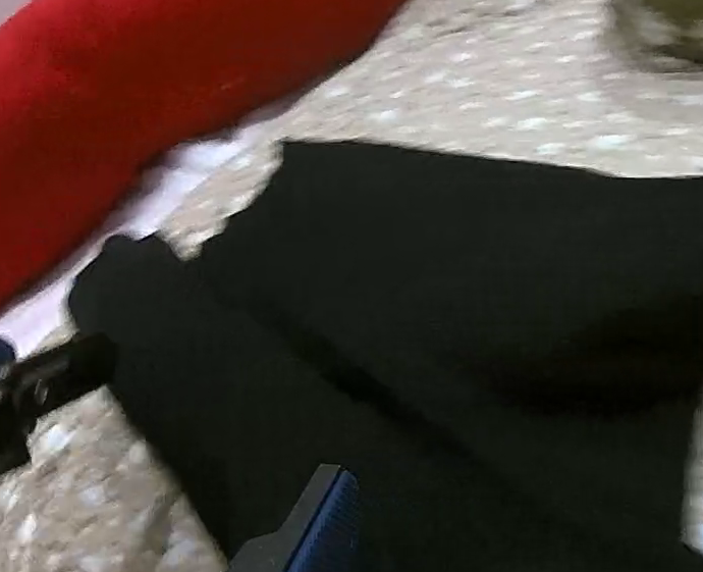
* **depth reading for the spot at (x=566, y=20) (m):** 0.461
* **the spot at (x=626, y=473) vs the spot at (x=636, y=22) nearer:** spot at (x=626, y=473)
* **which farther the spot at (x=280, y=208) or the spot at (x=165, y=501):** spot at (x=280, y=208)
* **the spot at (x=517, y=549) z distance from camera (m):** 0.156
